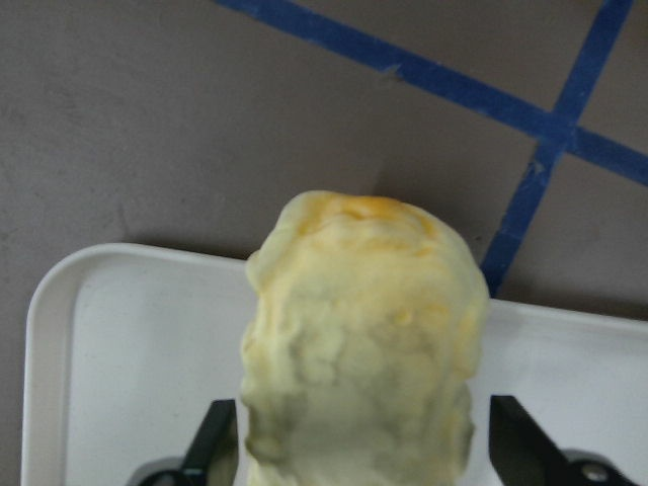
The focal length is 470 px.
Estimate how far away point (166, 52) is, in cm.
16.1
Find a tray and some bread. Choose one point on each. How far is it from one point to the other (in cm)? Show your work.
Tray: pixel (122, 334), depth ≈ 17.4 cm
Bread: pixel (365, 323), depth ≈ 12.2 cm
Gap in the image plane ≈ 8.6 cm
Depth gap = 17.4 - 12.2 = 5.2 cm
Distance = √(gap in the image plane² + depth gap²) = √(8.6² + 5.2²) = 10.0 cm
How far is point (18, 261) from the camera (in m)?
0.173
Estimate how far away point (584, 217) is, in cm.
16.7
